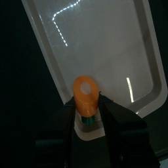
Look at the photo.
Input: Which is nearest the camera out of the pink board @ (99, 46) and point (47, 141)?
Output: Point (47, 141)
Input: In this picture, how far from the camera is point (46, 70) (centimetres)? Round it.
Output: 20 centimetres
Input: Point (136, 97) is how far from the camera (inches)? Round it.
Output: 8 inches
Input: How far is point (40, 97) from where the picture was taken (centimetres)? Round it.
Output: 21 centimetres
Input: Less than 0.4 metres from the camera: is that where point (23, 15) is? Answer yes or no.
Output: Yes
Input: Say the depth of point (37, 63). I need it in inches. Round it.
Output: 8 inches
